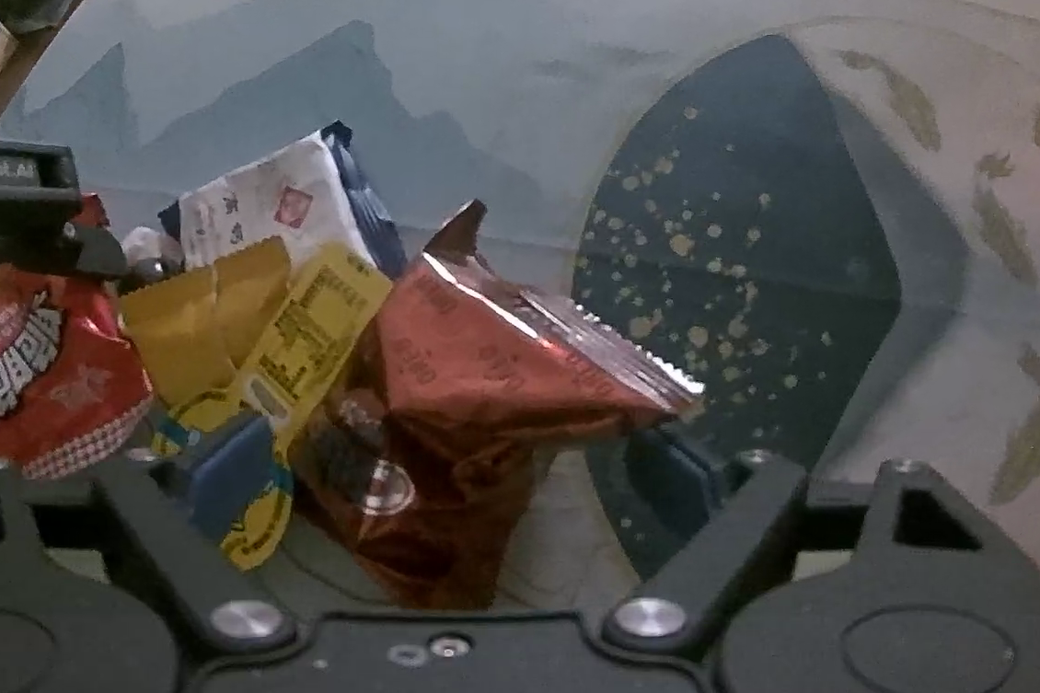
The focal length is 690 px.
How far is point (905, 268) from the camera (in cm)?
17.7
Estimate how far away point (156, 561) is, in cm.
6.3
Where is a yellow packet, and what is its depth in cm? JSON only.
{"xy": [192, 323], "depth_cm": 18.1}
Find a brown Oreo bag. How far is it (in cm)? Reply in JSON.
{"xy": [474, 373], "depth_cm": 13.4}
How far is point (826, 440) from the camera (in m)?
0.162
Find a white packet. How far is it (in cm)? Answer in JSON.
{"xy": [290, 194], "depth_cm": 21.1}
